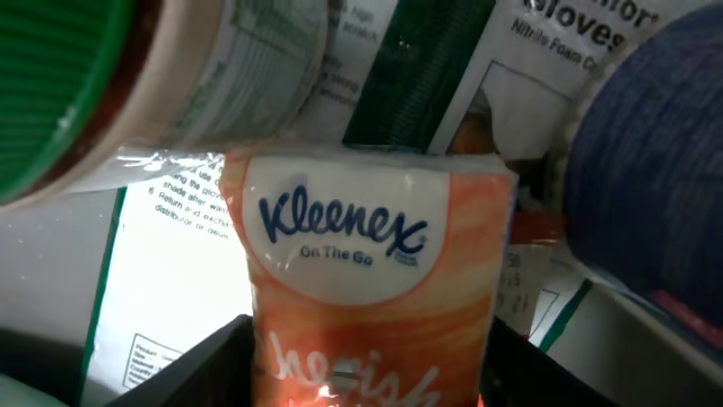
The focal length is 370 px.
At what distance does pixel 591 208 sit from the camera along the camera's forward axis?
0.251 ft

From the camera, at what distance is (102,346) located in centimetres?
11.8

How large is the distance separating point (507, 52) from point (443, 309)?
6.0 cm

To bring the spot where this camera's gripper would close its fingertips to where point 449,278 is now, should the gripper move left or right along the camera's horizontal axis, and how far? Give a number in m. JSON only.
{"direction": "right", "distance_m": 0.016}

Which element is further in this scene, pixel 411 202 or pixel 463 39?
pixel 463 39

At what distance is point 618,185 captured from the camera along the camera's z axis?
0.228 feet

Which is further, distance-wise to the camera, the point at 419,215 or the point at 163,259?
the point at 163,259

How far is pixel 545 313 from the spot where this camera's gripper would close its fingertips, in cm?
5.7

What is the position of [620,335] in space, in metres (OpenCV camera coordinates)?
(0.081, 0.041, 0.114)

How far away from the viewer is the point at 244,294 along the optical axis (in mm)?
108

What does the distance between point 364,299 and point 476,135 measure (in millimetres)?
49

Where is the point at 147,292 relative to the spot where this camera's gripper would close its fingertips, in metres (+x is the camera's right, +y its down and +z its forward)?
(-0.064, -0.007, 0.015)

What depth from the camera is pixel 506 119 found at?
0.291 feet

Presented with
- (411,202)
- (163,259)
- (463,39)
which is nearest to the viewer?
(411,202)

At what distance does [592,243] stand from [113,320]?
5.36 inches

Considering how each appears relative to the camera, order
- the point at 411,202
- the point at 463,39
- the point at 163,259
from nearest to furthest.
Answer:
the point at 411,202 < the point at 463,39 < the point at 163,259

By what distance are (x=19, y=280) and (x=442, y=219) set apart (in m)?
0.137

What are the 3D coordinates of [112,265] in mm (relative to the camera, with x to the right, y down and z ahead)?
(-76, 18, 109)

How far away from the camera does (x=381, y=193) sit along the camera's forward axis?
0.063 m

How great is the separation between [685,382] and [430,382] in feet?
0.343

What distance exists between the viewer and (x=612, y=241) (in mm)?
72

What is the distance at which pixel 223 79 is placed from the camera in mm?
46

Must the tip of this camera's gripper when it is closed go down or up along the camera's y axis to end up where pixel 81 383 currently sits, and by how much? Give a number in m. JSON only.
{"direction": "down", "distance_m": 0.028}

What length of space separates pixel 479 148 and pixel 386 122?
24mm

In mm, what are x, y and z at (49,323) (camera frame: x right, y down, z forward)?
(-105, 40, 122)

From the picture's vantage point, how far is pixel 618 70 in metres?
0.078

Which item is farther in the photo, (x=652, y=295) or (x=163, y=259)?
(x=163, y=259)
